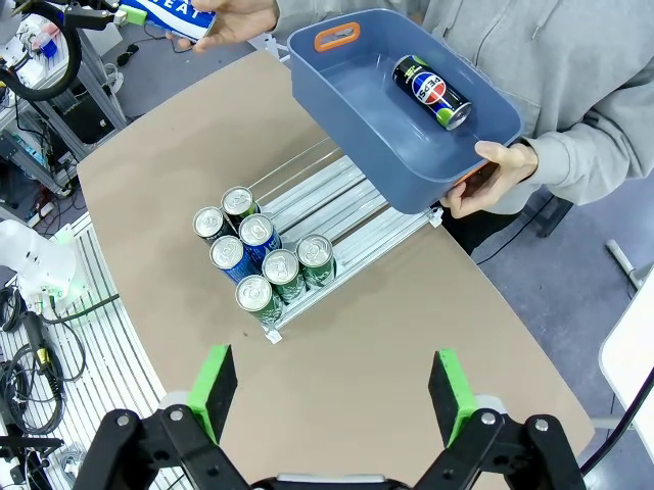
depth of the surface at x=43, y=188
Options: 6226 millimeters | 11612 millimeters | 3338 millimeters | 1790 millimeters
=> 1790 millimeters
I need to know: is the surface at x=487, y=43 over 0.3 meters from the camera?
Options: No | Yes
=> Yes
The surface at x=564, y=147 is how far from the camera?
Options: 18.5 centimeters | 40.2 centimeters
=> 40.2 centimeters
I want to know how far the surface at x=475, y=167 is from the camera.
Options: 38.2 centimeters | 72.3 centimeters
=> 38.2 centimeters
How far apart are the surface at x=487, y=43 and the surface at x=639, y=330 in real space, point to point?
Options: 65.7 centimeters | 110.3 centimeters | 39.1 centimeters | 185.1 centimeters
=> 65.7 centimeters
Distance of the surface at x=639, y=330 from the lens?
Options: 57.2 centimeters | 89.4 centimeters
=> 57.2 centimeters
